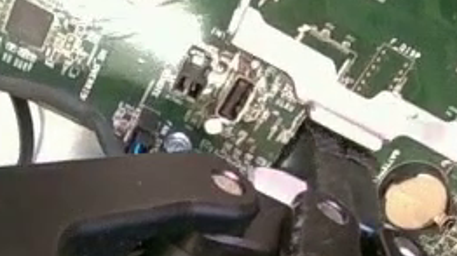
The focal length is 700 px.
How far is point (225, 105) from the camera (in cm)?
18.7
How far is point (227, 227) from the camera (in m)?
0.11
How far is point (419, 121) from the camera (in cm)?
20.1
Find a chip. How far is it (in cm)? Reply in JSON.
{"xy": [30, 21], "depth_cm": 18.7}
